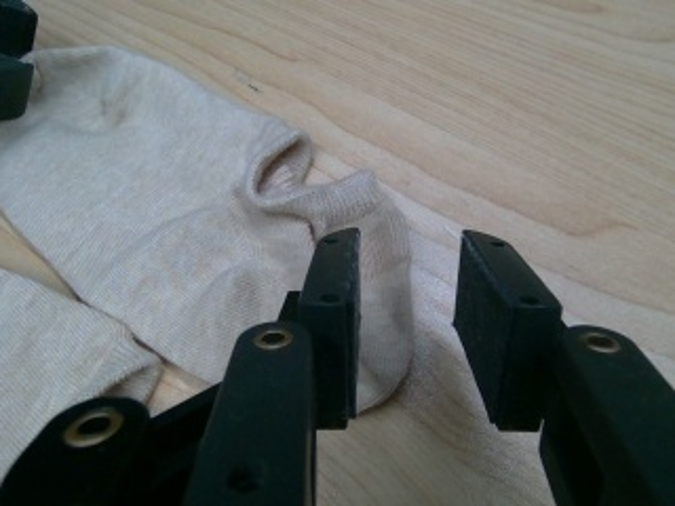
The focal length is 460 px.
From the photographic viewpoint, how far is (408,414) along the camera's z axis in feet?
0.371

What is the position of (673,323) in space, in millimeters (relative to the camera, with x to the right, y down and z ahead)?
(89, 19, 115)

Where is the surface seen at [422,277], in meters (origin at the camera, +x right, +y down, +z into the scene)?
(0.023, 0.006, 0.120)

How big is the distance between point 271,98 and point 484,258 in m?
0.120

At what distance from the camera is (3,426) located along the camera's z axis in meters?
0.105

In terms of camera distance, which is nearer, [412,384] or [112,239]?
[412,384]

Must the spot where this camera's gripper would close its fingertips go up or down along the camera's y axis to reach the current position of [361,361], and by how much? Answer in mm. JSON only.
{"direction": "down", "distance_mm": 18}

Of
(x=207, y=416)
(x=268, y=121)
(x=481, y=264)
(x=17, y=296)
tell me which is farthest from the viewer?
(x=268, y=121)

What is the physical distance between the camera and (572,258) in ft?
0.418

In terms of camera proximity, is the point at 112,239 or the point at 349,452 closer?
the point at 349,452

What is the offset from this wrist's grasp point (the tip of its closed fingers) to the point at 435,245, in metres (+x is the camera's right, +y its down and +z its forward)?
(0.012, -0.009, 0.023)

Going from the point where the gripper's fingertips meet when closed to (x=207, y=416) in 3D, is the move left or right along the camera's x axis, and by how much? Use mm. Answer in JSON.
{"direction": "left", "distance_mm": 35}

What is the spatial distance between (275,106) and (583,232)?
116 mm

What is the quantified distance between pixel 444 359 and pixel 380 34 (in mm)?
137

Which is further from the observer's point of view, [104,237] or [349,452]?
[104,237]

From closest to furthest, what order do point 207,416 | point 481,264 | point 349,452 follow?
point 207,416 → point 481,264 → point 349,452

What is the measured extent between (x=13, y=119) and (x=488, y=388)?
0.193m

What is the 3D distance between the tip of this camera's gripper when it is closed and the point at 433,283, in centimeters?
1.3

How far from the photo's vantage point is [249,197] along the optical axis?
0.436ft

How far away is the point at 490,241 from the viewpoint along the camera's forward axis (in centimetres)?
9.3

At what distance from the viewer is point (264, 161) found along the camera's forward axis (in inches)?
5.68

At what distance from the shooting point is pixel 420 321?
0.366ft

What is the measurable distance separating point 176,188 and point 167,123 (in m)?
0.034

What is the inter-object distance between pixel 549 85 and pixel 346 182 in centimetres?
9.0

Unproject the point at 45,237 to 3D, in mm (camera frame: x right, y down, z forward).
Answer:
(-88, -5, 145)

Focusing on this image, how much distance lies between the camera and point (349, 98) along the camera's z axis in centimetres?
17.1

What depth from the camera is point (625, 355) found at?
6.3 cm
